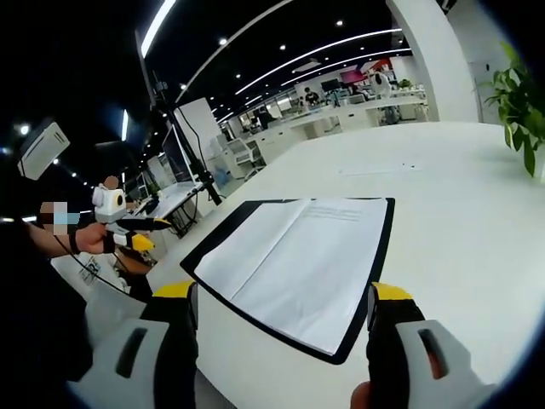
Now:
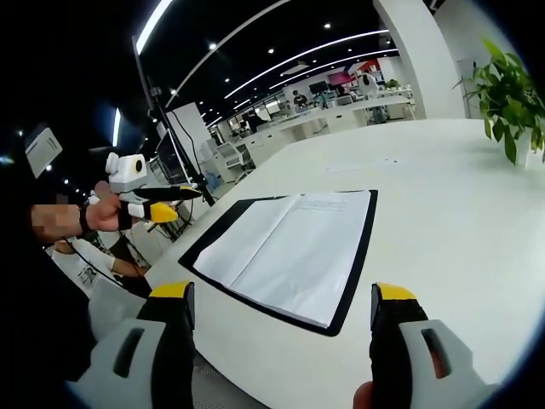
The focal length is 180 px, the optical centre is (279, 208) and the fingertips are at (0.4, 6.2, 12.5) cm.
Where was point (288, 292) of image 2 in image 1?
[293, 313]
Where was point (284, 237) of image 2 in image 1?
[292, 247]
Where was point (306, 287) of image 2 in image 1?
[314, 309]
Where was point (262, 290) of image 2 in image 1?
[266, 308]
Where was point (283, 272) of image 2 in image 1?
[290, 288]
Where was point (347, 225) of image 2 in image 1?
[362, 237]
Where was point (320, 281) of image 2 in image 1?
[329, 304]
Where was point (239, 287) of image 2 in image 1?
[241, 302]
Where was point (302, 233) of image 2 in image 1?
[312, 244]
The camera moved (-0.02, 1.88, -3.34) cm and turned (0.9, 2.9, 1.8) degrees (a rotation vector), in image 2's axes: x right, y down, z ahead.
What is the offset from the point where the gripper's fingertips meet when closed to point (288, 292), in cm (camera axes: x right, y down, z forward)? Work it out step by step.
Match in image 1: (293, 313)
Lens distortion: too large to triangulate
Depth ≈ 23.5 cm
Right of the camera ≈ 1.2 cm
Down from the camera ≈ 11.9 cm
From the fingertips = (right, down, depth) - fingertips = (1.2, 11.9, 23.5) - (0.4, 6.2, 12.5) = (0.8, 5.7, 11.0) cm
Between the fingers? no
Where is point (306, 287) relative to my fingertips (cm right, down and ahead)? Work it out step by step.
Match in image 1: (314, 309)
Lens distortion: too large to triangulate
Depth ≈ 23.1 cm
Right of the camera ≈ 3.8 cm
Down from the camera ≈ 11.0 cm
From the fingertips = (right, down, depth) - fingertips = (3.8, 11.0, 23.1) - (0.4, 6.2, 12.5) = (3.4, 4.8, 10.6) cm
Between the fingers? no
